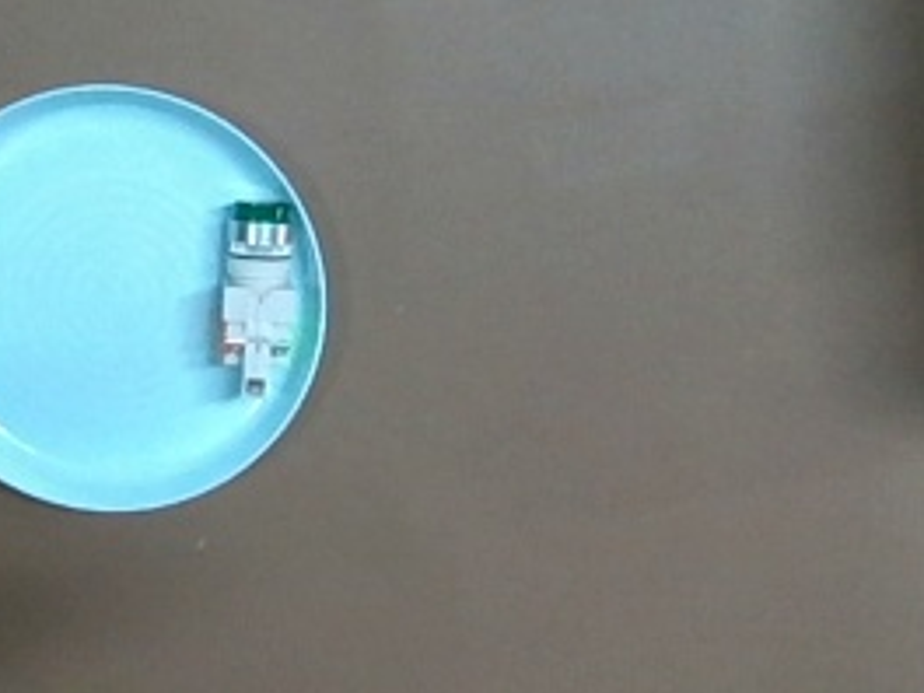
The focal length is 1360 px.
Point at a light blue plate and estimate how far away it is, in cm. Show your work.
Pixel: (57, 264)
Opposite edges: (108, 85), (108, 509)
Size in pixels = 509 - 85 = 424 px
Actual size ≈ 18.3 cm
Depth = focal length · actual size / size in pixels = 1360 · 18.3 / 424 = 58.7 cm
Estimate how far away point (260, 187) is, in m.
0.58
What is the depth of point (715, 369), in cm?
61.3
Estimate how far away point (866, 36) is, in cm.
57.9
